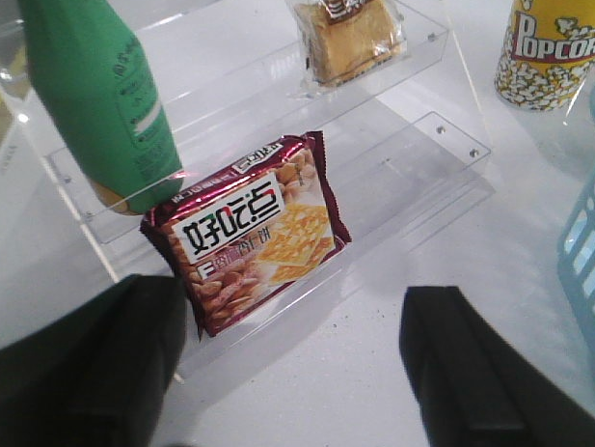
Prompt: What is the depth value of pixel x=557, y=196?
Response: 0.459 meters

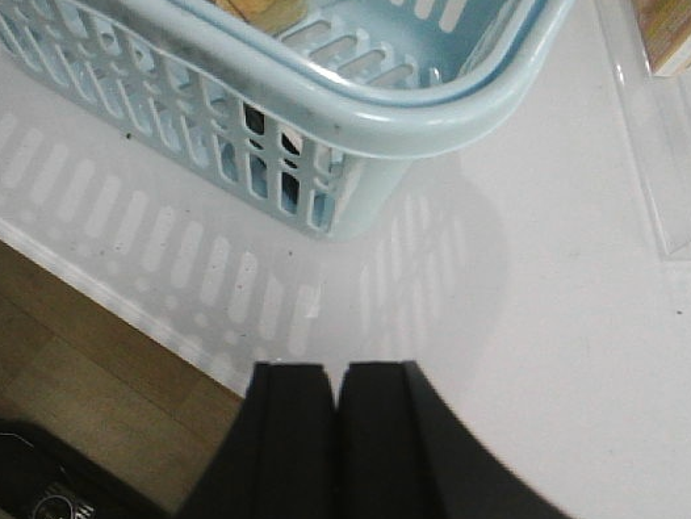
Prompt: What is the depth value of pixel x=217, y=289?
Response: 0.372 meters

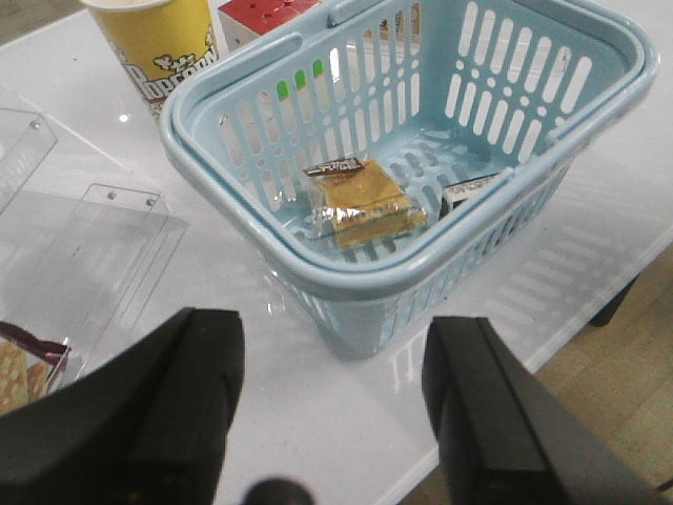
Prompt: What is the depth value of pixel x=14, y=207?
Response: 0.564 meters

